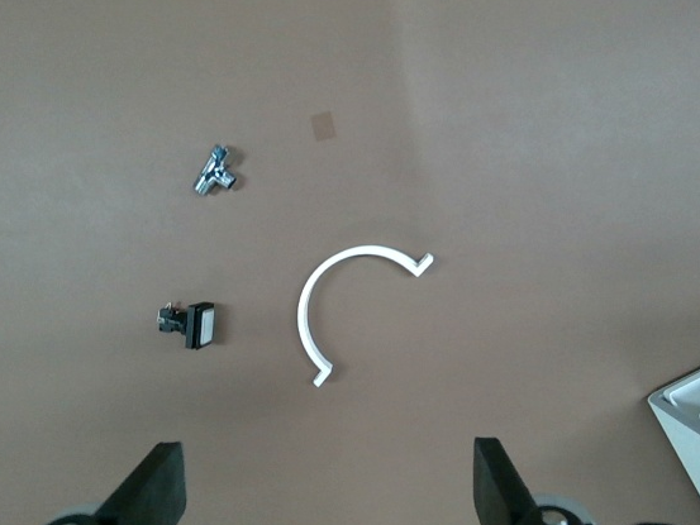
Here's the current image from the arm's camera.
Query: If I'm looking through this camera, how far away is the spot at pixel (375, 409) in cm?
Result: 58.4
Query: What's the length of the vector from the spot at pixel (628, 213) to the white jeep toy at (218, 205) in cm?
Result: Not found
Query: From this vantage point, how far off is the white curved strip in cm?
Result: 56.5
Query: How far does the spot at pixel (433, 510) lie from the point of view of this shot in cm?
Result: 59.0
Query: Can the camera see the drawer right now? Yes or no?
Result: No
